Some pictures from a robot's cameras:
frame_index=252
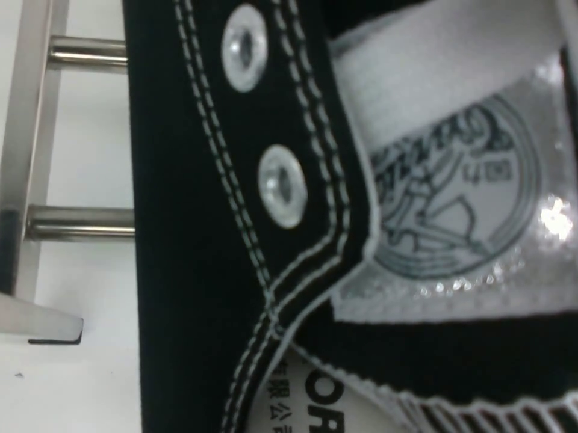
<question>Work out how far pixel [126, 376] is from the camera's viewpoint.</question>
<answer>Roughly 232 mm</answer>
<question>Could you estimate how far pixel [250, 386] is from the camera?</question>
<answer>Roughly 83 mm</answer>
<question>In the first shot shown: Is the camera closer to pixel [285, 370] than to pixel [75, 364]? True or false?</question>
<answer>True</answer>
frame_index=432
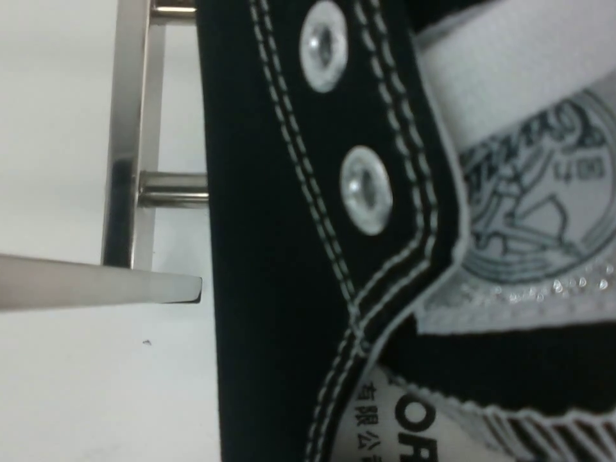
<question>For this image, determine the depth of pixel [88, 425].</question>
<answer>Roughly 249 mm</answer>
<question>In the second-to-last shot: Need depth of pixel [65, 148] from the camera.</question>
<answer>Roughly 253 mm</answer>
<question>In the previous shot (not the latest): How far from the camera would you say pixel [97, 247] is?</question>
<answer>Roughly 244 mm</answer>
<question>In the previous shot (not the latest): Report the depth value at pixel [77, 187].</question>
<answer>Roughly 250 mm</answer>
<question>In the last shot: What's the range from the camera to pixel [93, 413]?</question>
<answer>Roughly 250 mm</answer>
